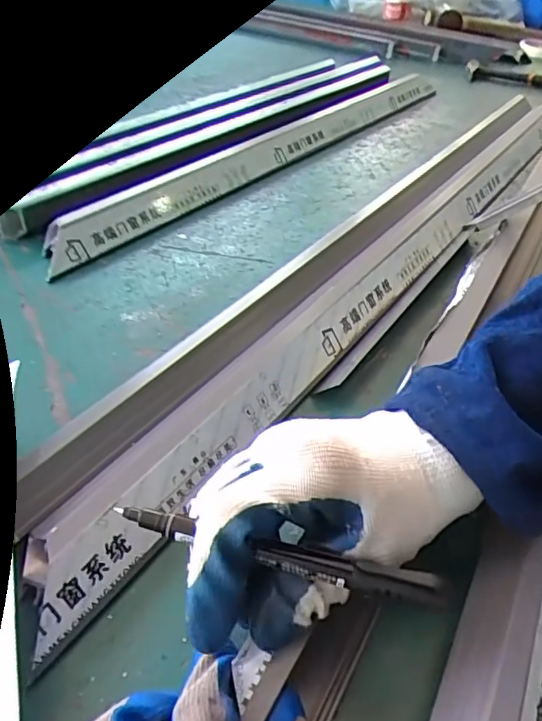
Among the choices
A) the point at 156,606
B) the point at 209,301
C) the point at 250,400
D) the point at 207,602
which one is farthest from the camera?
the point at 209,301

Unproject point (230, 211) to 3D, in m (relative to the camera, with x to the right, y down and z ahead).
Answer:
(-0.041, -0.148, 0.548)

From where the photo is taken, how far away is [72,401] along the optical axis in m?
0.35

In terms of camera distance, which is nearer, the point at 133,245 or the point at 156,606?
the point at 156,606

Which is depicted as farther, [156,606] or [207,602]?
[156,606]

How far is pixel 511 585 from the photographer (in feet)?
0.84

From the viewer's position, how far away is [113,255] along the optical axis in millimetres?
474

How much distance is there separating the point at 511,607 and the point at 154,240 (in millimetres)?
396

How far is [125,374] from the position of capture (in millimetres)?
373

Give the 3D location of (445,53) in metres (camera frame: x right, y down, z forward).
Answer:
(0.328, -0.579, 1.043)

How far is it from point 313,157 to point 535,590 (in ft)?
1.85

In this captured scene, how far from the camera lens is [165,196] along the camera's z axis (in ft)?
1.70

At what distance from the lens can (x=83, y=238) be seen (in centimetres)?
46.5

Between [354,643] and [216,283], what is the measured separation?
296 mm

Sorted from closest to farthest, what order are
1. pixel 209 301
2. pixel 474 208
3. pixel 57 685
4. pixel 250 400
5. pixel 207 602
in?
1. pixel 207 602
2. pixel 57 685
3. pixel 250 400
4. pixel 209 301
5. pixel 474 208

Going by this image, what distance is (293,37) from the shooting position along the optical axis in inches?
40.06

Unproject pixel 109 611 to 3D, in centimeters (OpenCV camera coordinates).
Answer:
(-7.4, 11.6, 25.5)

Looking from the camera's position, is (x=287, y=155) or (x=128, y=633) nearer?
(x=128, y=633)

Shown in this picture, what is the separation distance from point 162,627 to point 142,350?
19.6 cm

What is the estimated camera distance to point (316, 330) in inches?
15.04

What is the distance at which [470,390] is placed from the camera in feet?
0.79

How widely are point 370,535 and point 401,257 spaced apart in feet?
1.02

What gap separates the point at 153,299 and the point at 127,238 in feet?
0.29
